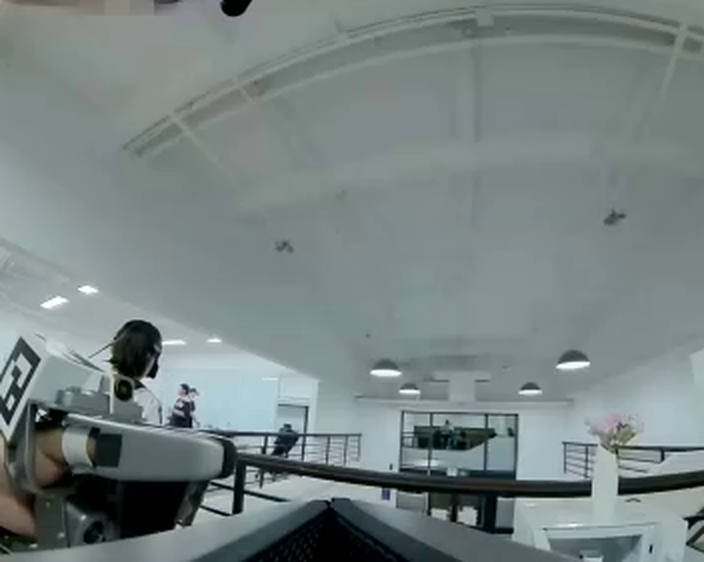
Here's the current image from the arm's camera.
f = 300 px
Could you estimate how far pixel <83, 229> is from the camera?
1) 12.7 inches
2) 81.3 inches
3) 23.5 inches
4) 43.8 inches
2
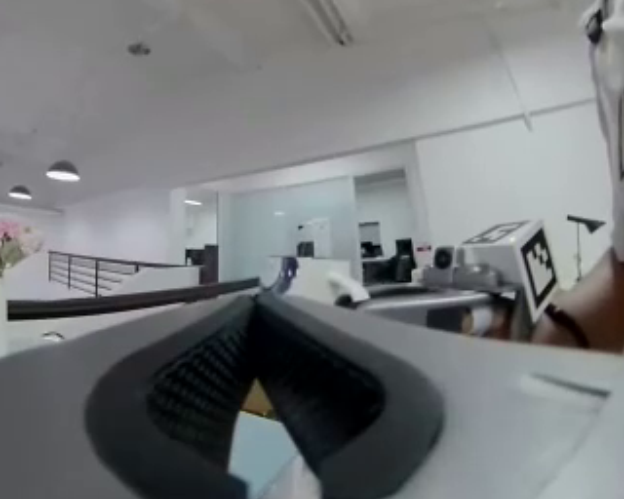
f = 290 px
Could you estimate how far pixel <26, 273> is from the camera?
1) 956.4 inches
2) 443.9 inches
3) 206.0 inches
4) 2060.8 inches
3
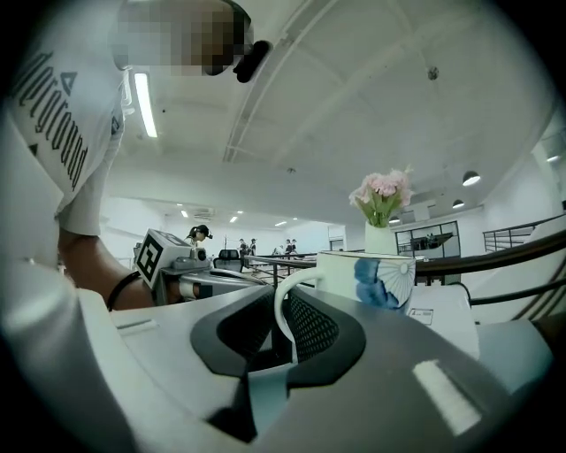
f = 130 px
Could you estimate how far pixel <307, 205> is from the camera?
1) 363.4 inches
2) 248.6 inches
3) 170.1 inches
3
